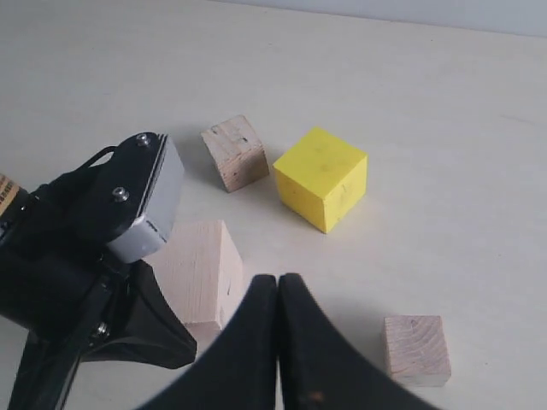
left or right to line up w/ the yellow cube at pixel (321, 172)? right
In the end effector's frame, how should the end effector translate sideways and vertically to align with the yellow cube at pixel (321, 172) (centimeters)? 4.4 cm right, then 4.0 cm down
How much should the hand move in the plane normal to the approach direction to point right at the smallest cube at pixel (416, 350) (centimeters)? 9.8 cm right, then 12.9 cm down
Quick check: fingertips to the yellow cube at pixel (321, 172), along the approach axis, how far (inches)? 9.5 in
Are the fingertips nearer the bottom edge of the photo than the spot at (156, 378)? no
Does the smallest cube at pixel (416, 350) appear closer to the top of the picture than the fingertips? no
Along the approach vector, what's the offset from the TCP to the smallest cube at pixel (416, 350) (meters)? 0.128 m
